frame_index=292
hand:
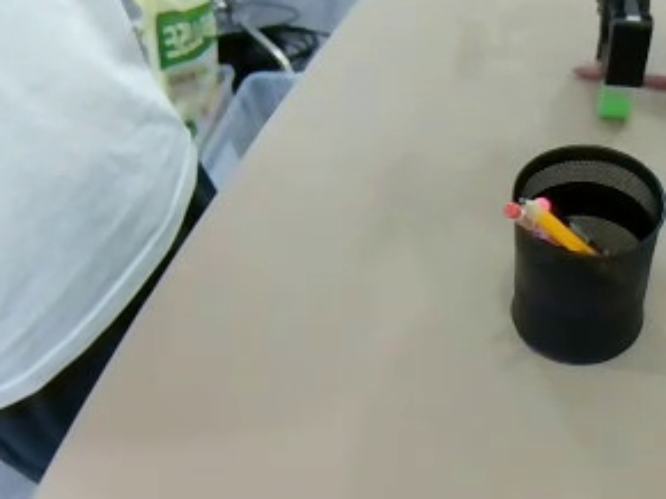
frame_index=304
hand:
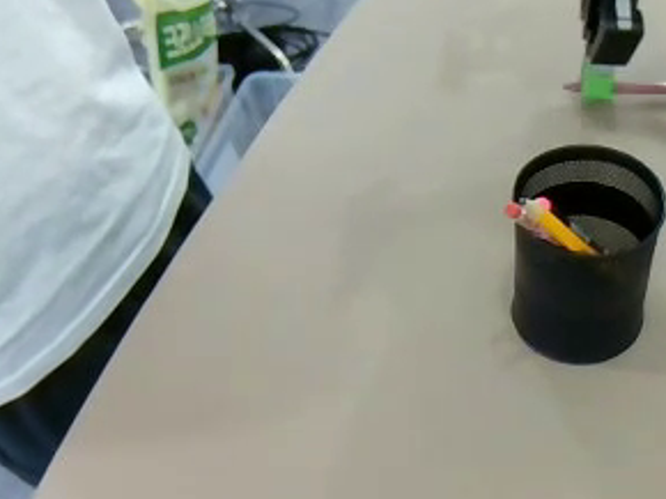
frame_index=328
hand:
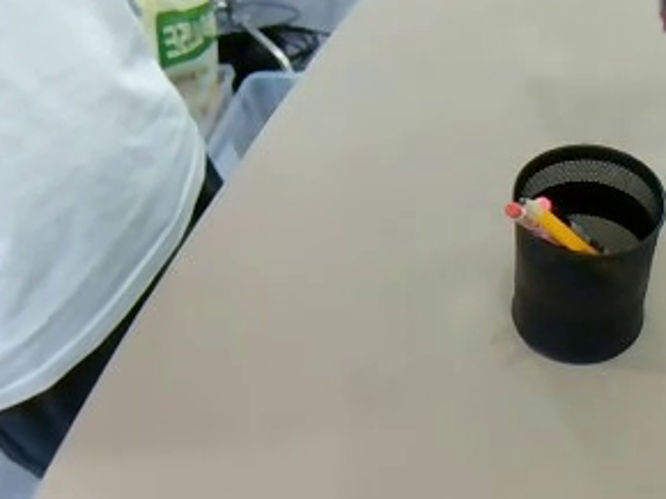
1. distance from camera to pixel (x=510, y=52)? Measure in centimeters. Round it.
68
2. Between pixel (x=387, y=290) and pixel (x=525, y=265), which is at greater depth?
pixel (x=387, y=290)
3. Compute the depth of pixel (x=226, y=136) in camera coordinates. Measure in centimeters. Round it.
200
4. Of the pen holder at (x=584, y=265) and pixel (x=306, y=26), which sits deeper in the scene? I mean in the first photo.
pixel (x=306, y=26)
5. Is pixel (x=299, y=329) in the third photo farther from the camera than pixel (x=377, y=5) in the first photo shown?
nope
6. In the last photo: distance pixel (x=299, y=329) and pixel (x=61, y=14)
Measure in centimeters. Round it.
30
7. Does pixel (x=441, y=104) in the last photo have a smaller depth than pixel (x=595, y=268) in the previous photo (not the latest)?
nope
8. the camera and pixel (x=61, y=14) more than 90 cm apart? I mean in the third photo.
nope
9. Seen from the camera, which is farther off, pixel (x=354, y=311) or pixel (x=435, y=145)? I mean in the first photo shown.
pixel (x=435, y=145)
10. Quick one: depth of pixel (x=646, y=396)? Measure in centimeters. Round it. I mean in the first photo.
45
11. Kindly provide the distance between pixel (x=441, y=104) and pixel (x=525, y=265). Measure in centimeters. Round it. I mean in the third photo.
24
